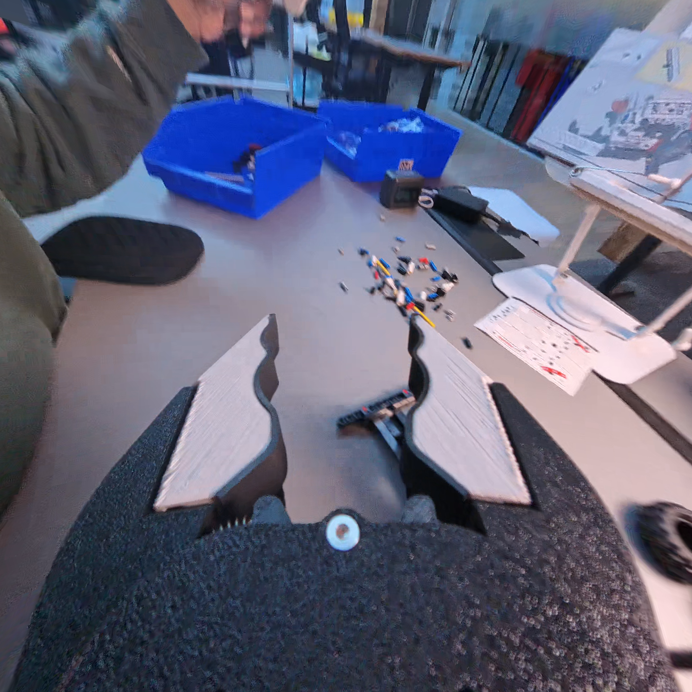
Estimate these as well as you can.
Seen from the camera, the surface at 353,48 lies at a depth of 279 cm.
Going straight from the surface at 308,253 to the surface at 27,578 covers 42 cm.
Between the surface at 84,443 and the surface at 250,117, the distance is 71 cm.
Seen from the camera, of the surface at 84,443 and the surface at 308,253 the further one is the surface at 308,253.
